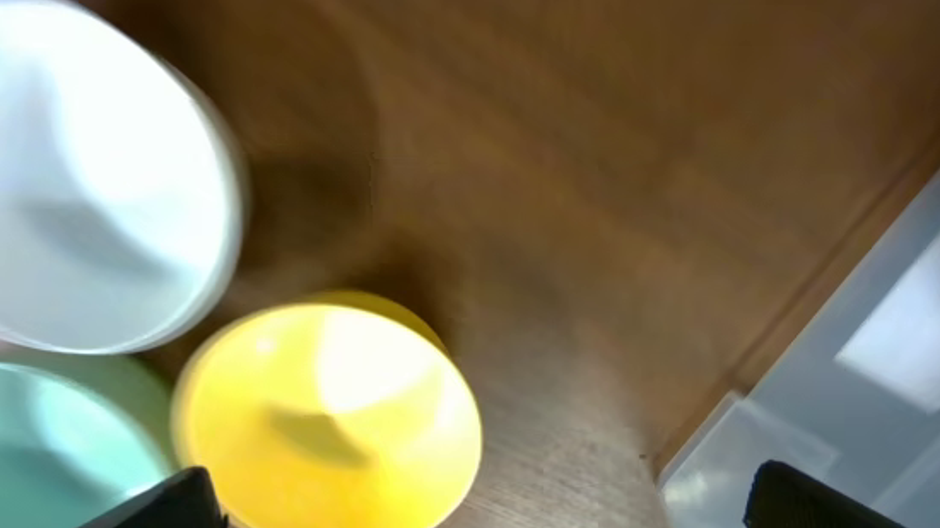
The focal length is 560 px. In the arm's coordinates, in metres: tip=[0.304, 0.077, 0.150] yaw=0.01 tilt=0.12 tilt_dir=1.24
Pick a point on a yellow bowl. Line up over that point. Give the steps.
Yellow bowl: at (327, 422)
Going straight down, the gripper lands at: (474, 253)
Offset right in the image ≈ -0.072 m
Offset up in the image ≈ -0.085 m
Image right, in the arm's axes = (cos(yaw), sin(yaw)) = (cos(0.01), sin(0.01)) = (1.000, 0.010)
Image up, in the arm's axes = (-sin(yaw), cos(yaw)) = (-0.010, 1.000)
Move = offset right * image right + offset up * image up = -0.072 * (1.000, 0.010) + (-0.085) * (-0.010, 1.000) = (-0.071, -0.086) m
Goal = tip + move = (0.304, 0.077) + (-0.071, -0.086) = (0.233, -0.009) m
Distance to move = sqrt((-0.071)^2 + (-0.086)^2) = 0.112 m
Lined up to begin with (within 0.02 m)? 0.112 >= 0.02, so no
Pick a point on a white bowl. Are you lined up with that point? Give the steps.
White bowl: at (91, 193)
Going straight down, the gripper lands at: (474, 253)
Offset right in the image ≈ -0.159 m
Offset up in the image ≈ 0.027 m
Image right, in the arm's axes = (cos(yaw), sin(yaw)) = (cos(0.01), sin(0.01)) = (1.000, 0.010)
Image up, in the arm's axes = (-sin(yaw), cos(yaw)) = (-0.010, 1.000)
Move = offset right * image right + offset up * image up = -0.159 * (1.000, 0.010) + 0.027 * (-0.010, 1.000) = (-0.159, 0.025) m
Goal = tip + move = (0.304, 0.077) + (-0.159, 0.025) = (0.145, 0.102) m
Distance to move = sqrt((-0.159)^2 + 0.025^2) = 0.161 m
Lined up (within 0.02 m)? 0.161 >= 0.02, so no
